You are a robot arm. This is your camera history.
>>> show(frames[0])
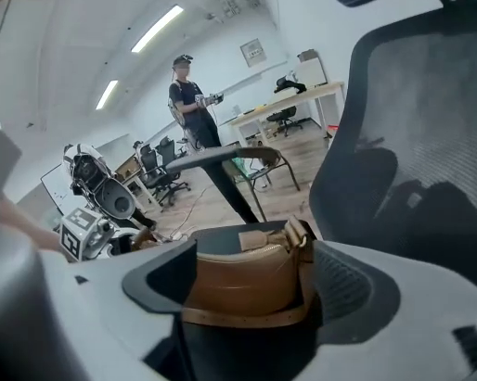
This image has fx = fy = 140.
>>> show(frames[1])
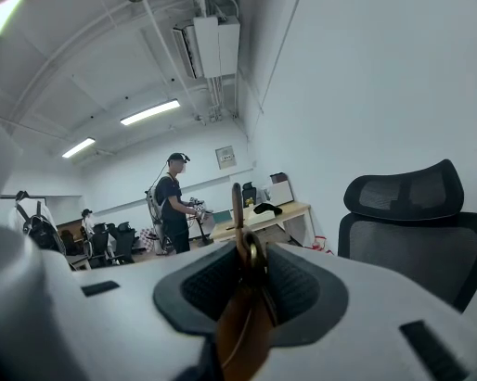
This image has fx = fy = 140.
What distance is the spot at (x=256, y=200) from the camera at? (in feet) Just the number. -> 10.4
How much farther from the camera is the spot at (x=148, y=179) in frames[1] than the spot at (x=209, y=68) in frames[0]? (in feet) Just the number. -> 3.2
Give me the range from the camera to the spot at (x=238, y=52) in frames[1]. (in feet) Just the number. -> 5.2
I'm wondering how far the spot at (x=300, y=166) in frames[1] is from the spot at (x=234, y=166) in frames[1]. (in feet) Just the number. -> 8.1
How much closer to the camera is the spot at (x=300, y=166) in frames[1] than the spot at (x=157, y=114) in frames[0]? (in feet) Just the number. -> 8.6
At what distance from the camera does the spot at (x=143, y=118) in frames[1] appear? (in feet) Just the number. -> 9.4
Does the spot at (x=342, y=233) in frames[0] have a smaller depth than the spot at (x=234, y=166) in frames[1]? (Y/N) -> Y
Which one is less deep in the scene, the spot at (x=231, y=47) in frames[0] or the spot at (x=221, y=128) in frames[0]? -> spot at (x=231, y=47) in frames[0]
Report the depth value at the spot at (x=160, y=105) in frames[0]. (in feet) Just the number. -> 11.9
